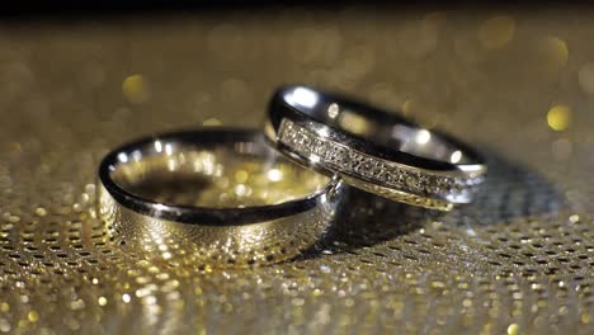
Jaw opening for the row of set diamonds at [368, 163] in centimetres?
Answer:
0.2 cm
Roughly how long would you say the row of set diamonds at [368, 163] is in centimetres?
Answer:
1.8 cm
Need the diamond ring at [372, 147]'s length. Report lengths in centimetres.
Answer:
2.0 cm
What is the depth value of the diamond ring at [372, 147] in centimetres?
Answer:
10.6 cm
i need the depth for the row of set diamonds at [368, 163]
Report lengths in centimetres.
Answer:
10.6 cm
